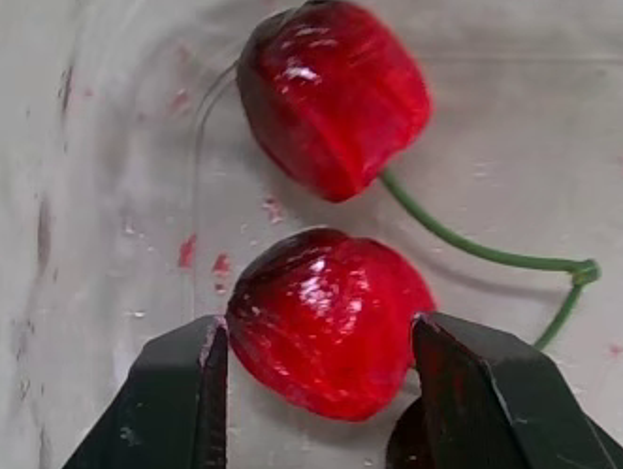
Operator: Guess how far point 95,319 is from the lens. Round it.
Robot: 14 centimeters
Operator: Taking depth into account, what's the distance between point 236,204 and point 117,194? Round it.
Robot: 2 centimeters
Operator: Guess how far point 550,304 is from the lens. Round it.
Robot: 14 centimeters
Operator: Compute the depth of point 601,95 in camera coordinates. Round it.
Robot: 13 centimeters
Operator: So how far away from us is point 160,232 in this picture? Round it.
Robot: 14 centimeters
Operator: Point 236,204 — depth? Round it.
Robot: 14 centimeters
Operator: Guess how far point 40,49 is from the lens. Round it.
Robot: 13 centimeters
